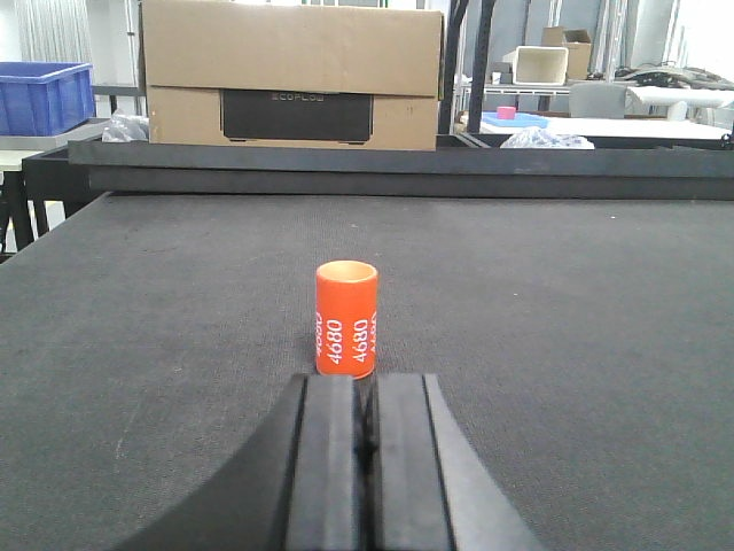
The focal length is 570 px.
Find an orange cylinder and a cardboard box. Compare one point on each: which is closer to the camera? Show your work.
Orange cylinder: pixel (345, 281), depth ≈ 39.3 cm
Cardboard box: pixel (241, 74), depth ≈ 85.9 cm
Comparison: 39.3 < 85.9
Closer: orange cylinder
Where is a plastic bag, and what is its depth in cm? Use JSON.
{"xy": [533, 138], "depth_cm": 152.1}
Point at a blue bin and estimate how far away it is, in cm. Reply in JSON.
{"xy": [47, 98], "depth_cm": 130.2}
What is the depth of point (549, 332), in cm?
50.2
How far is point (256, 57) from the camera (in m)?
0.857
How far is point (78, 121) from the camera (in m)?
1.496
